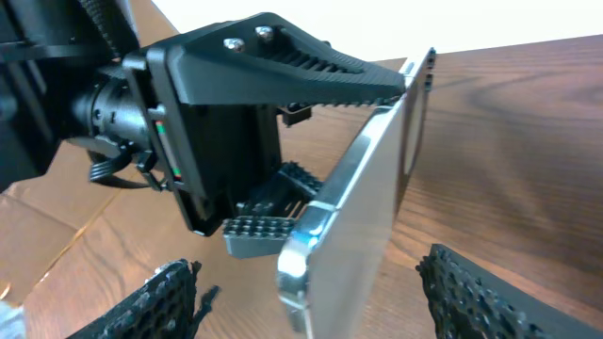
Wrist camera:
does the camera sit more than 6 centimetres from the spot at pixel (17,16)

yes

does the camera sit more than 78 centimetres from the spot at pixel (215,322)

no

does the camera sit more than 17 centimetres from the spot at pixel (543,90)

yes

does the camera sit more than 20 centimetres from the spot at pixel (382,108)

no

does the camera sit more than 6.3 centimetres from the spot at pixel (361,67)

yes

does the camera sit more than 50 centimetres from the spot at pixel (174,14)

yes

